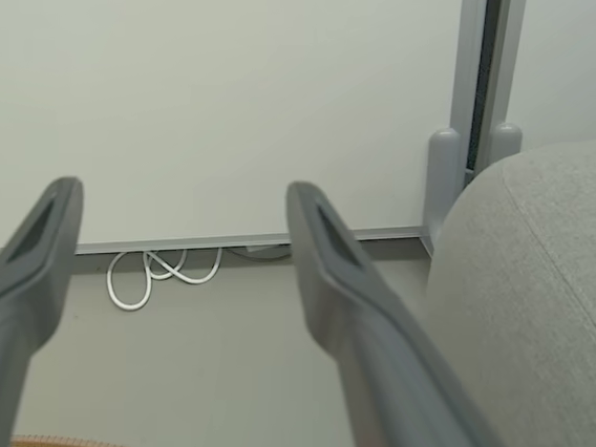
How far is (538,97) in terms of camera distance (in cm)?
76.4

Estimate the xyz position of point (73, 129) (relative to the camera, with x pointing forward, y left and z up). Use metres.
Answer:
(0.721, 0.336, 0.140)

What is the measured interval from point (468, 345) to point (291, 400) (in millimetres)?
328

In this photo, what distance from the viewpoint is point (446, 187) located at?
82.8 cm

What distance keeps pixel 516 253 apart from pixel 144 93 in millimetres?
514

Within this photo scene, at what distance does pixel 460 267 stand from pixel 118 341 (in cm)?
52.9

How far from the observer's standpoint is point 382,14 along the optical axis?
0.674 meters

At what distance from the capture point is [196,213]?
0.826 metres

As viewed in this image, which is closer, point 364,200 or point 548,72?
point 548,72

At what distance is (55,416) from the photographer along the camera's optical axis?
26.35 inches

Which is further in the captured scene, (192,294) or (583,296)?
(192,294)

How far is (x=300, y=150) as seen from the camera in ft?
2.553

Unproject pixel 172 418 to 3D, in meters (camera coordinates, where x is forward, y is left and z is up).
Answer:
(0.680, 0.165, -0.255)

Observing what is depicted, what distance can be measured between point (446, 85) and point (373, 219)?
0.235 meters

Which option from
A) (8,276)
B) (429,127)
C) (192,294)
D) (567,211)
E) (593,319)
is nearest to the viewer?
(8,276)

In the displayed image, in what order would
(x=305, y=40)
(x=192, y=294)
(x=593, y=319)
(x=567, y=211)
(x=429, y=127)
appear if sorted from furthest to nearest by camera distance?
1. (x=192, y=294)
2. (x=429, y=127)
3. (x=305, y=40)
4. (x=567, y=211)
5. (x=593, y=319)

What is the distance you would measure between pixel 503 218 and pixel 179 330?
522mm

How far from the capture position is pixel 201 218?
83.5 cm

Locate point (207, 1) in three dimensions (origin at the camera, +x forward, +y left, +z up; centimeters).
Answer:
(63.7, 11.6, 28.9)

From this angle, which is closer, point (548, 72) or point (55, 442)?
point (55, 442)

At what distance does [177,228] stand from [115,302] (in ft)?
0.547

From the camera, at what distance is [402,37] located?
27.31 inches

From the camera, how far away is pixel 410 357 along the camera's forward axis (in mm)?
74
